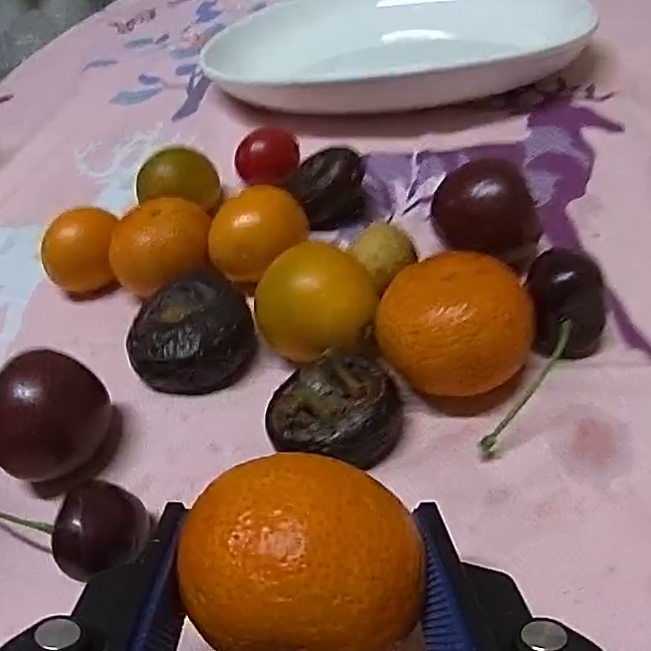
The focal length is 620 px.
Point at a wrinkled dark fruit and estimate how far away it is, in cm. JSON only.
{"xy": [191, 339], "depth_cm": 18.8}
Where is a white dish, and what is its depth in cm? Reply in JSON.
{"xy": [424, 39], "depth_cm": 37.9}
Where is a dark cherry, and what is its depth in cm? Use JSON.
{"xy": [485, 209], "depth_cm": 19.0}
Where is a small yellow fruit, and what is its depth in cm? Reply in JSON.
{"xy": [385, 250], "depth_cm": 19.4}
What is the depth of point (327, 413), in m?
0.16
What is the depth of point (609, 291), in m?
0.19
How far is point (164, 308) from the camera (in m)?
0.20
